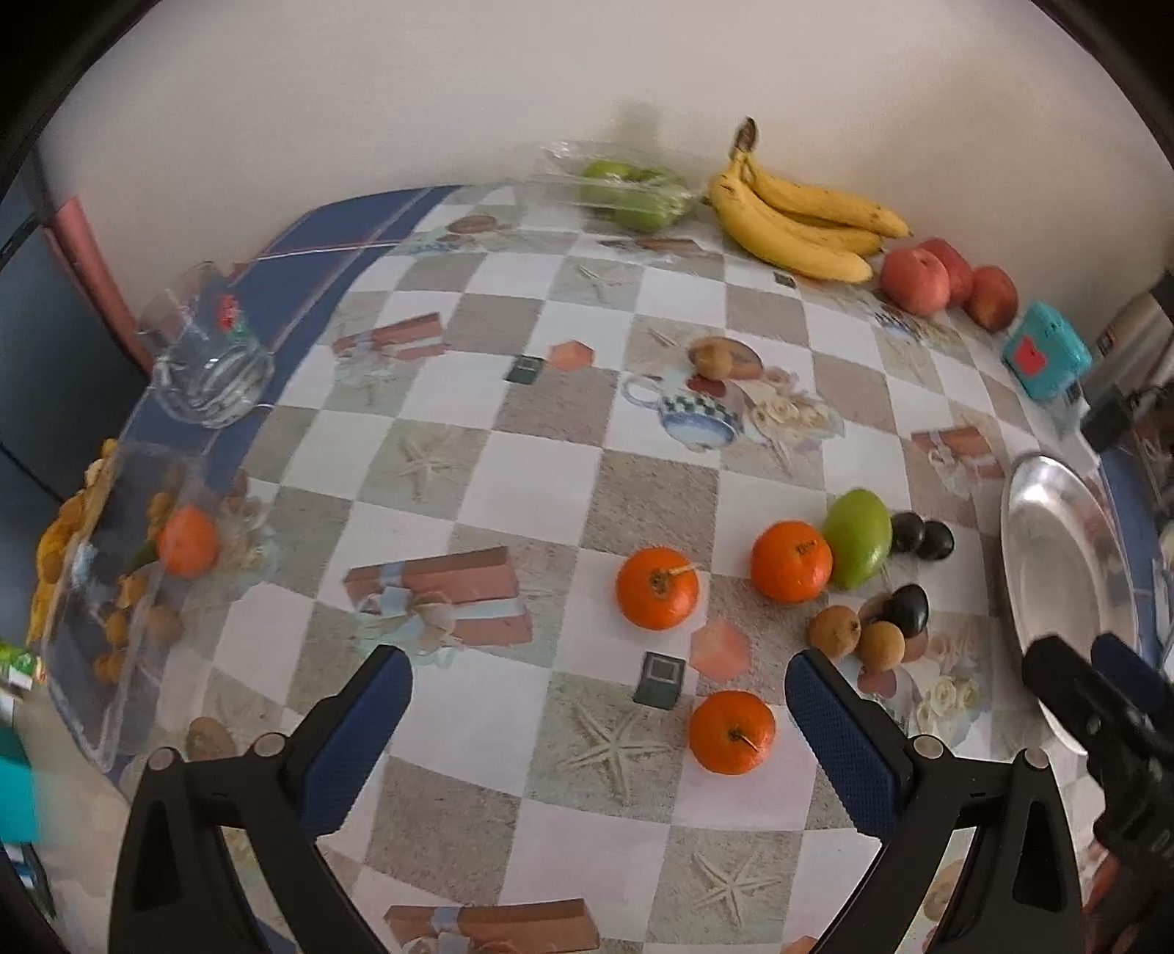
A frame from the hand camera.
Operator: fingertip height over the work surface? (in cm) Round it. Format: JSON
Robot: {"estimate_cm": 7}
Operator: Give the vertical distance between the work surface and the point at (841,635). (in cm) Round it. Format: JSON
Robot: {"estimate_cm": 2}
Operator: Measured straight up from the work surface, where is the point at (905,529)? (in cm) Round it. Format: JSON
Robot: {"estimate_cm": 2}
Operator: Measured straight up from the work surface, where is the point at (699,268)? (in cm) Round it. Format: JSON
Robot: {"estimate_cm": 0}
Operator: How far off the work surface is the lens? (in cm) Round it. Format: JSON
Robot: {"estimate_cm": 21}
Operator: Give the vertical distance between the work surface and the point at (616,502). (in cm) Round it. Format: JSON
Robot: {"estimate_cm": 0}
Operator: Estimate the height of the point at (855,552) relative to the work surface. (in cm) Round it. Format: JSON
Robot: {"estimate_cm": 3}
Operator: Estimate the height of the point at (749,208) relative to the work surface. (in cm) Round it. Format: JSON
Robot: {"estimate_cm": 4}
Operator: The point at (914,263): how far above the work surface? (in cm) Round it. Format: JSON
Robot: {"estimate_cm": 5}
